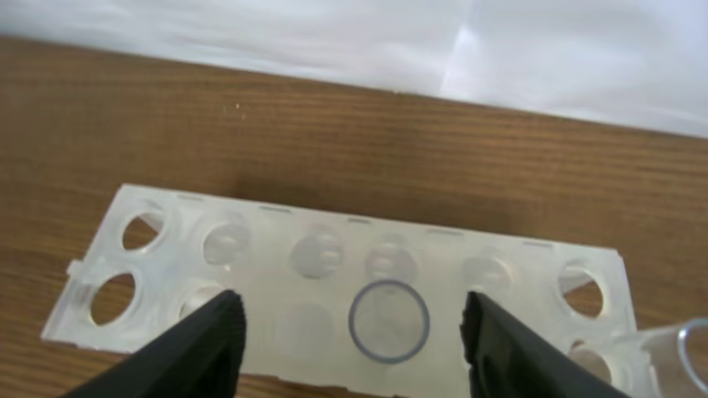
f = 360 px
Prompt: Could you check which is nearer to the camera, the spot at pixel [249, 219] or the spot at pixel [172, 83]?
Response: The spot at pixel [249, 219].

Prompt: Check whether the distance from the camera to the spot at pixel [83, 360] is below 0.26 m. Yes or no?
Response: Yes.

Prompt: depth of the spot at pixel [665, 287]
Response: Approximately 0.211 m.

Prompt: What's the range from the camera to the spot at pixel [428, 377]?
Response: Approximately 0.111 m.

Prompt: What distance is the spot at pixel [678, 168] from the camera at?
Response: Approximately 0.250 m.

Prompt: What distance is the spot at pixel [183, 220] from the camera at?
Response: Approximately 0.130 m.

